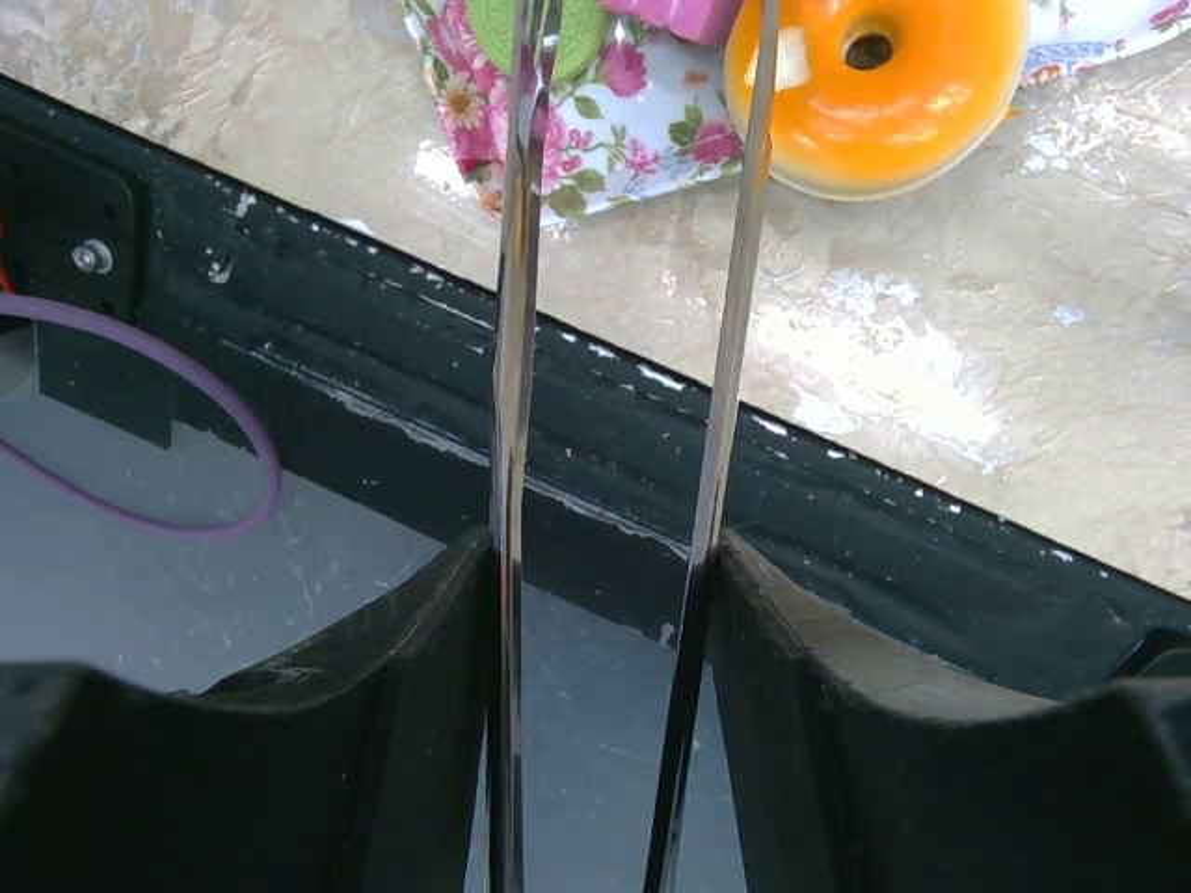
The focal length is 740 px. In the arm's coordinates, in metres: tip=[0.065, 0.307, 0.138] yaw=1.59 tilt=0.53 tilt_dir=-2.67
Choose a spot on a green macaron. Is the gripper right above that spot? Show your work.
Green macaron: pixel (577, 28)
Going straight down, the gripper lands at: (696, 370)
Error right in the picture ≈ -0.036 m
Error up in the picture ≈ 0.107 m
Picture right, in the arm's axes = (cos(yaw), sin(yaw)) = (cos(1.59), sin(1.59)) = (-0.019, 1.000)
Picture up, in the arm's axes = (-sin(yaw), cos(yaw)) = (-1.000, -0.019)
Move = error right × picture right + error up × picture up = -0.036 × (-0.019, 1.000) + 0.107 × (-1.000, -0.019) = (-0.106, -0.038) m
Target = tip + move = (0.065, 0.307) + (-0.106, -0.038) = (-0.041, 0.269) m
Length of the move = √((-0.106)² + (-0.038)²) = 0.113 m
Lined up (within 0.02 m)? 0.113 ≥ 0.02, so no
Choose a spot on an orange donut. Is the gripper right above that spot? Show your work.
Orange donut: pixel (894, 84)
Going straight down, the gripper lands at: (696, 370)
Error right in the picture ≈ 0.051 m
Error up in the picture ≈ 0.089 m
Picture right, in the arm's axes = (cos(yaw), sin(yaw)) = (cos(1.59), sin(1.59)) = (-0.019, 1.000)
Picture up, in the arm's axes = (-sin(yaw), cos(yaw)) = (-1.000, -0.019)
Move = error right × picture right + error up × picture up = 0.051 × (-0.019, 1.000) + 0.089 × (-1.000, -0.019) = (-0.090, 0.049) m
Target = tip + move = (0.065, 0.307) + (-0.090, 0.049) = (-0.025, 0.356) m
Length of the move = √((-0.090)² + 0.049²) = 0.102 m
Lined up (within 0.02 m)? 0.102 ≥ 0.02, so no
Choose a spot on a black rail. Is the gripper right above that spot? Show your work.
Black rail: pixel (745, 484)
Going straight down, the gripper lands at: (696, 370)
Error right in the picture ≈ 0.020 m
Error up in the picture ≈ -0.043 m
Picture right, in the arm's axes = (cos(yaw), sin(yaw)) = (cos(1.59), sin(1.59)) = (-0.019, 1.000)
Picture up, in the arm's axes = (-sin(yaw), cos(yaw)) = (-1.000, -0.019)
Move = error right × picture right + error up × picture up = 0.020 × (-0.019, 1.000) + (-0.043) × (-1.000, -0.019) = (0.043, 0.021) m
Target = tip + move = (0.065, 0.307) + (0.043, 0.021) = (0.108, 0.328) m
Length of the move = √(0.043² + 0.021²) = 0.048 m
Lined up (within 0.02 m)? 0.048 ≥ 0.02, so no
